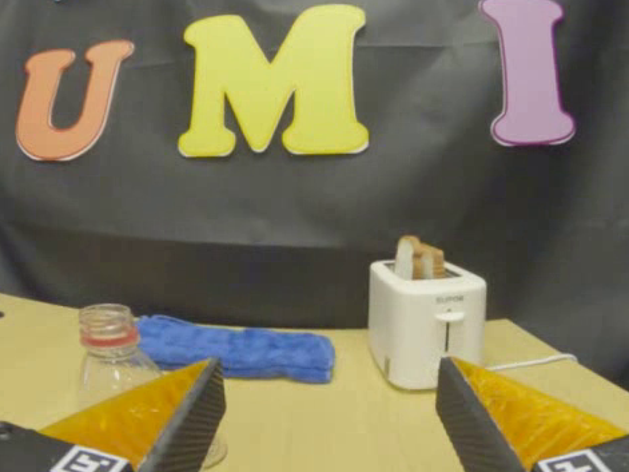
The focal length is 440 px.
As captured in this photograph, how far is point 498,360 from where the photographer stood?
60.2cm

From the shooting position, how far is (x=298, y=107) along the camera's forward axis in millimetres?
750

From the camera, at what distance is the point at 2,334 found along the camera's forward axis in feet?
2.086

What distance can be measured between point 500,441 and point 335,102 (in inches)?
28.44

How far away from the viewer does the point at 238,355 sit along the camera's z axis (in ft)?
2.117

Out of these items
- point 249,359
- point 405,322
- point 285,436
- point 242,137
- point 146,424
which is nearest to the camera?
point 146,424

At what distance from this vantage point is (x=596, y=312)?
0.671m

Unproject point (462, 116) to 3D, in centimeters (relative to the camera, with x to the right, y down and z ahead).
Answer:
(25.6, -22.8, 68.3)

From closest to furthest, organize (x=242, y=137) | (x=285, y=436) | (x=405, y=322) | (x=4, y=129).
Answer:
(x=285, y=436)
(x=405, y=322)
(x=242, y=137)
(x=4, y=129)

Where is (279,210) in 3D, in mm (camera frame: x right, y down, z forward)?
(-62, -51, 769)

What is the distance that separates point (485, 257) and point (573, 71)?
423 mm

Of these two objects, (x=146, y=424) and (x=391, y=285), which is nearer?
(x=146, y=424)

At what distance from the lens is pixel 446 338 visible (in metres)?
0.508

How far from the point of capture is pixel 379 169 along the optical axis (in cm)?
72.6

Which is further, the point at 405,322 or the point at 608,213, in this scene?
the point at 608,213

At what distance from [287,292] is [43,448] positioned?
72.6 centimetres

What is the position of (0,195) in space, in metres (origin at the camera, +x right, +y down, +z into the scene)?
(-0.835, -0.083, 0.916)

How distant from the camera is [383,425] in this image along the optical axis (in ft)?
1.518

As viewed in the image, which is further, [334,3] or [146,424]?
[334,3]

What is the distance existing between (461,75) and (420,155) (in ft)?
0.600

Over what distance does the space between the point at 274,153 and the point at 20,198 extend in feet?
2.260

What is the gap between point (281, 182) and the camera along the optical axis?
0.766 meters

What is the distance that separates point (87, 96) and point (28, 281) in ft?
1.798
